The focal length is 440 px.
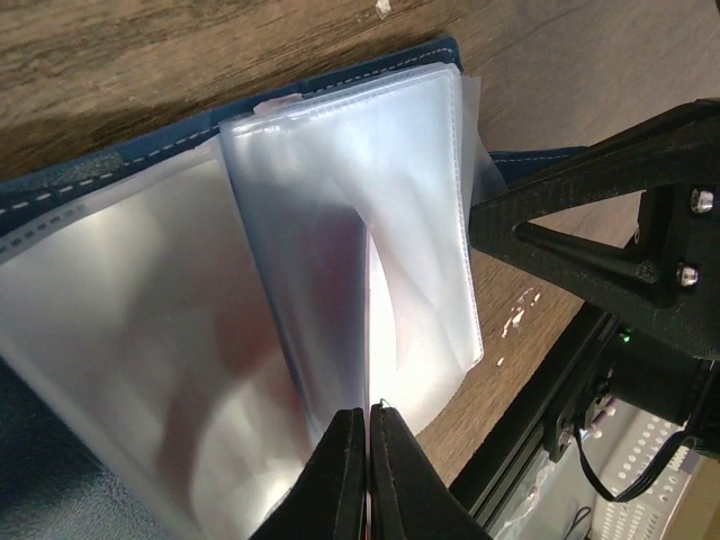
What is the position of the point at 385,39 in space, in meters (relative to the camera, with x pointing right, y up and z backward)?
(0.005, 0.060, -0.113)

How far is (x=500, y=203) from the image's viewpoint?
0.14 m

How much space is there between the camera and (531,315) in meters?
0.24

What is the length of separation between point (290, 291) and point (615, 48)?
0.21 m

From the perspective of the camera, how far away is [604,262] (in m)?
0.14

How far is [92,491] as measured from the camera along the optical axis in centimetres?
8.5

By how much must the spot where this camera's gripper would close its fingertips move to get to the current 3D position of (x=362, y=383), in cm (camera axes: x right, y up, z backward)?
(-0.1, 0.4, -3.0)

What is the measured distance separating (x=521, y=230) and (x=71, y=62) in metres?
0.13

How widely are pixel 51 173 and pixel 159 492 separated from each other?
69mm

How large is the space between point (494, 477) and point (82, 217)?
0.923ft

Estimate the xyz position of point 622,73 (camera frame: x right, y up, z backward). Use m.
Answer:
(0.138, 0.107, -0.233)

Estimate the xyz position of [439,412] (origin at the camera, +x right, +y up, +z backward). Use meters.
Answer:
(0.032, -0.060, -0.190)

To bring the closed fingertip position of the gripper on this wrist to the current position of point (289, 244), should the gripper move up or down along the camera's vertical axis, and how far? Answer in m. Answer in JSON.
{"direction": "up", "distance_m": 0.042}

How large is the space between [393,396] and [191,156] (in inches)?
3.90

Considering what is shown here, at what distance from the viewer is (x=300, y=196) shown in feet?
0.33

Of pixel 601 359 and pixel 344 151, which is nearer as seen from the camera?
pixel 344 151

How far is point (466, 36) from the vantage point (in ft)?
0.44

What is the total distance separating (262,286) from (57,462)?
0.05 metres

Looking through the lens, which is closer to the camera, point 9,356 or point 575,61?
point 9,356

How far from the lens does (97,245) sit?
0.08 metres

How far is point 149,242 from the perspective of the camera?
82 mm

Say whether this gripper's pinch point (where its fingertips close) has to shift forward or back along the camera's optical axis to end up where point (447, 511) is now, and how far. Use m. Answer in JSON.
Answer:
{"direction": "back", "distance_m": 0.040}

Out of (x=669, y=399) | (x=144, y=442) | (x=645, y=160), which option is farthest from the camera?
(x=669, y=399)

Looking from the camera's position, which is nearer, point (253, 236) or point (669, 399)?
point (253, 236)

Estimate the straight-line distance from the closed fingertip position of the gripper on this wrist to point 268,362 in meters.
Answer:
0.03

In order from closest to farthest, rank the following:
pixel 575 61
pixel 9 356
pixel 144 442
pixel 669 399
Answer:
pixel 9 356 < pixel 144 442 < pixel 575 61 < pixel 669 399

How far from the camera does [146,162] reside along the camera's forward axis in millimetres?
79
